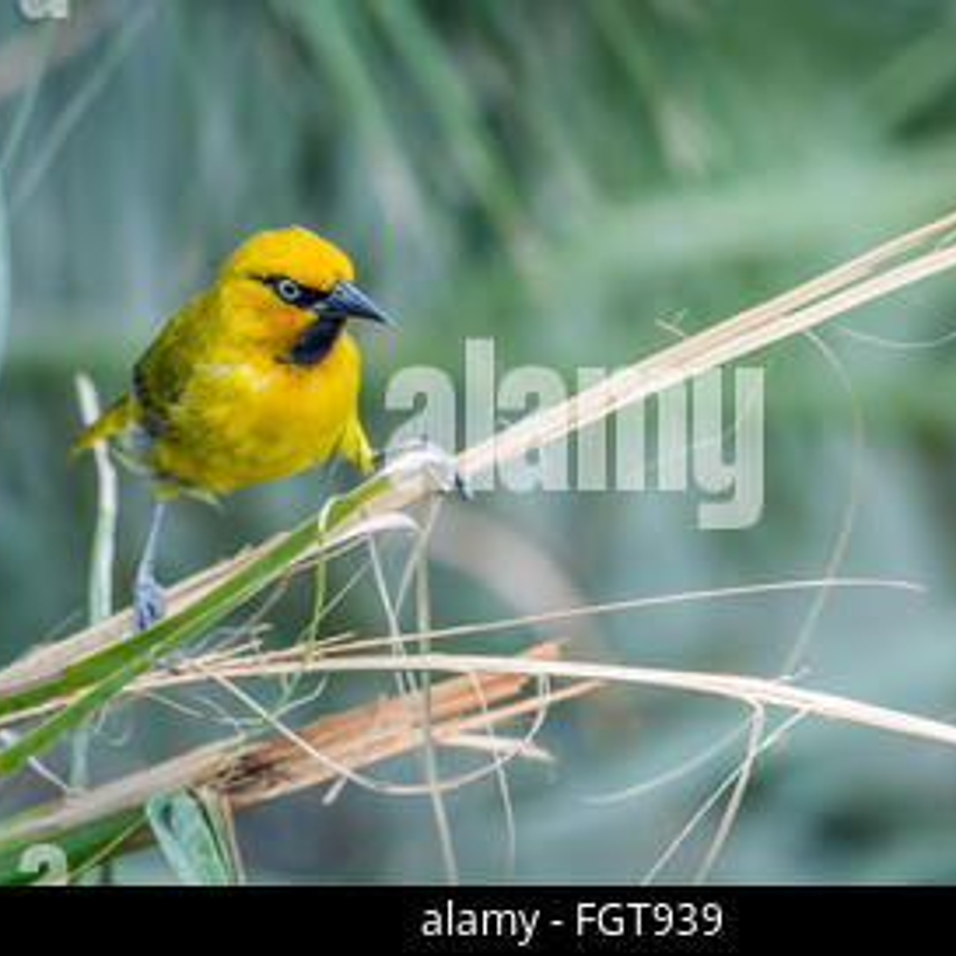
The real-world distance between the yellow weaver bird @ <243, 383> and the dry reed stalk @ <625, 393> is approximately 13.6 centimeters.
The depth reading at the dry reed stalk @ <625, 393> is 44.9 centimeters.
